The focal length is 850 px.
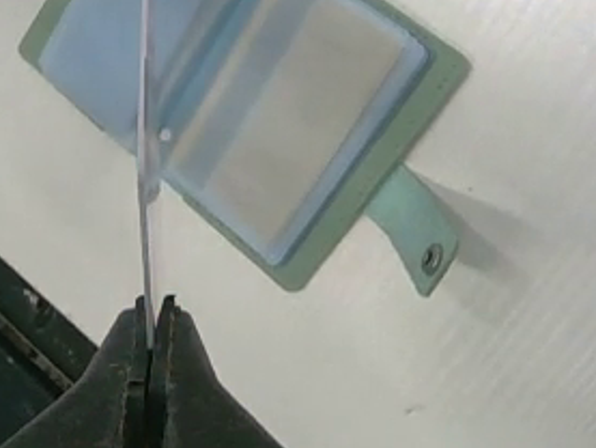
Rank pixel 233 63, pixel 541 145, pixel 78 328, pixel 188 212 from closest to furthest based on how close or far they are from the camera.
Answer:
1. pixel 541 145
2. pixel 233 63
3. pixel 188 212
4. pixel 78 328

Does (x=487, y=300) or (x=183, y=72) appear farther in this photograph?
(x=183, y=72)

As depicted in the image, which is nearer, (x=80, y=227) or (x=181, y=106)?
(x=181, y=106)

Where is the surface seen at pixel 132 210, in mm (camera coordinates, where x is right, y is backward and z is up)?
(-68, -340, 6)

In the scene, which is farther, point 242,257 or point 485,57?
point 242,257

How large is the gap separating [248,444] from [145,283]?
0.836 ft

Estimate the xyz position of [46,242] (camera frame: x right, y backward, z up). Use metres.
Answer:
(-0.110, -0.358, -0.008)

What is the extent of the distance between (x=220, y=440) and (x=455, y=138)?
21.6cm

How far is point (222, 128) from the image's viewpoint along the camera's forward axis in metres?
0.313

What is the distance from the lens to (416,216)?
291 mm

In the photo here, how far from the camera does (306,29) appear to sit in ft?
0.970

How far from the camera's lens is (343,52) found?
0.292m

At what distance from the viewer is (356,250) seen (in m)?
0.305

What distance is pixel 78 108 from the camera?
338mm

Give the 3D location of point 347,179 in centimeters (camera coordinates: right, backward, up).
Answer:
(1.6, -30.0, 1.5)

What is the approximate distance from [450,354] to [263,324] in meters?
0.070

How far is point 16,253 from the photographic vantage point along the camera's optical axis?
365mm

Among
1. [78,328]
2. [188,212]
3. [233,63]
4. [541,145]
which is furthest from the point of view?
[78,328]

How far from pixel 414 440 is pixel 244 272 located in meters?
0.086

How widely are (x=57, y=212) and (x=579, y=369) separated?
0.697 feet

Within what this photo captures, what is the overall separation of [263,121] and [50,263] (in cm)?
12.1

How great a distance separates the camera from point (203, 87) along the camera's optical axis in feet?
1.028

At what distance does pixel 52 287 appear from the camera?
1.176 ft
